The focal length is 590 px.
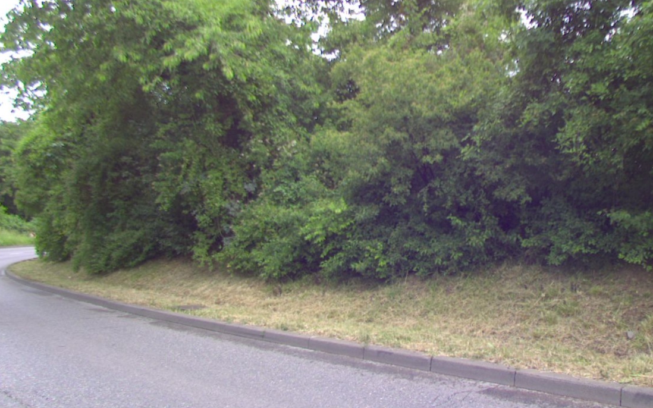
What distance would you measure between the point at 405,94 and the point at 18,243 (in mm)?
61891

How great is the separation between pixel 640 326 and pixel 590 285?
111 centimetres

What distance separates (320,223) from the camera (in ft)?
34.9

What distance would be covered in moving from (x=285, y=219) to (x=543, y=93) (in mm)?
5379

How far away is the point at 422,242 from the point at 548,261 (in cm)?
215

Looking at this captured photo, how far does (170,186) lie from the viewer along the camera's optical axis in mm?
13928

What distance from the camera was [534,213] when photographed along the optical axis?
27.4ft

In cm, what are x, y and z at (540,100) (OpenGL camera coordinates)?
(287, 135, -771)

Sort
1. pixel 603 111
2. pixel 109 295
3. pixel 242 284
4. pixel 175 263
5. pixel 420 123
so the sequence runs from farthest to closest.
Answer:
1. pixel 175 263
2. pixel 109 295
3. pixel 242 284
4. pixel 420 123
5. pixel 603 111

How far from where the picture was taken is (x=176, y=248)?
1728 centimetres

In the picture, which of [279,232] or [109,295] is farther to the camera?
[109,295]

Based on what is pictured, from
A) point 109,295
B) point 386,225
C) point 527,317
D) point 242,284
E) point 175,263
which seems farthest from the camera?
point 175,263

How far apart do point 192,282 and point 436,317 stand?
25.6ft

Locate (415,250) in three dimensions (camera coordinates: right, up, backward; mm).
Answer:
(1430, -729, -9406)

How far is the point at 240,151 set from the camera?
13.9 meters

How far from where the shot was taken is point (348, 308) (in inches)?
377

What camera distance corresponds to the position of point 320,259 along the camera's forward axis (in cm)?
1167

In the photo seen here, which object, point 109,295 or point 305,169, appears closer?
point 305,169

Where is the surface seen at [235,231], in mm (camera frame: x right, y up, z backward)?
(-1894, -561, -12925)

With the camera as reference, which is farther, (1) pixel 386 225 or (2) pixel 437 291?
(1) pixel 386 225

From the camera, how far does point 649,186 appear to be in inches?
277

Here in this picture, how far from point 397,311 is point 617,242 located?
3.26 meters

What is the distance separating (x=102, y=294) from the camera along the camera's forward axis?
14547 mm
